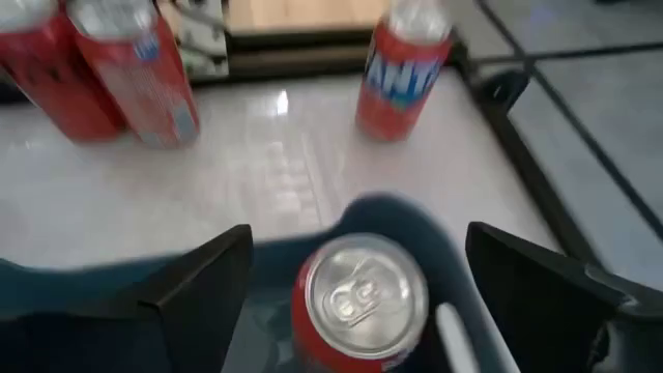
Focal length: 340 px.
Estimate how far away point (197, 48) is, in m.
0.369
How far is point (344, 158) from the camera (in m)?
0.350
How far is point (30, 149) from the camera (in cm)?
31.8
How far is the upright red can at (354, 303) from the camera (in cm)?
15.6
